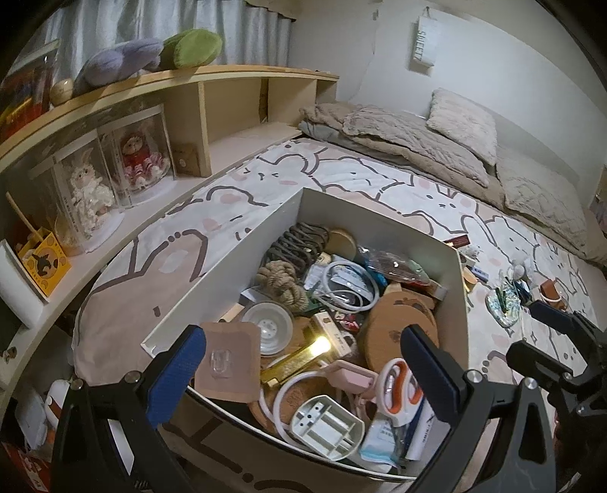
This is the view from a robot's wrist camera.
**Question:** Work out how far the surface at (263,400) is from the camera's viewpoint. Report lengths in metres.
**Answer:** roughly 0.178 metres

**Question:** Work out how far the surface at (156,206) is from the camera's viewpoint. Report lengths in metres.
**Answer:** roughly 0.433 metres

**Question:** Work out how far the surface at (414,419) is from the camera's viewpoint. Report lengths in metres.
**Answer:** roughly 0.160 metres

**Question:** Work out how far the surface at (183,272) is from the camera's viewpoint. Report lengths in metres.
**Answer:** roughly 0.328 metres

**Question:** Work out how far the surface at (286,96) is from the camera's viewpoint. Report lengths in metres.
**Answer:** roughly 0.964 metres

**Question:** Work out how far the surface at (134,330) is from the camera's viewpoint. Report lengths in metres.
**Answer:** roughly 0.243 metres

